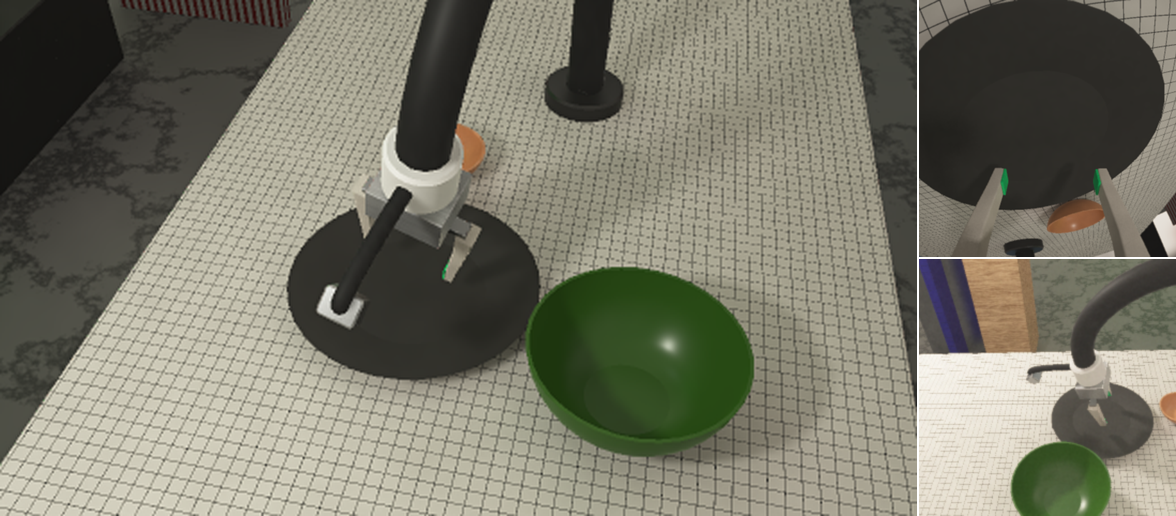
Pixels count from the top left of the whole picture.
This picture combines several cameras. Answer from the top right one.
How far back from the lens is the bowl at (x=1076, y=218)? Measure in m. The depth is 0.321 m.
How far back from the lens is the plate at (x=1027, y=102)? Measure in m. The depth is 0.145 m.
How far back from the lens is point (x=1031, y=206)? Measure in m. The depth is 0.241 m.
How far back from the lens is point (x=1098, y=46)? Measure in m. The depth is 0.115 m.
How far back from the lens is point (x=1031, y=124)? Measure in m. The depth is 0.161 m.
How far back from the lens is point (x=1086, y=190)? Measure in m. The depth is 0.239 m.
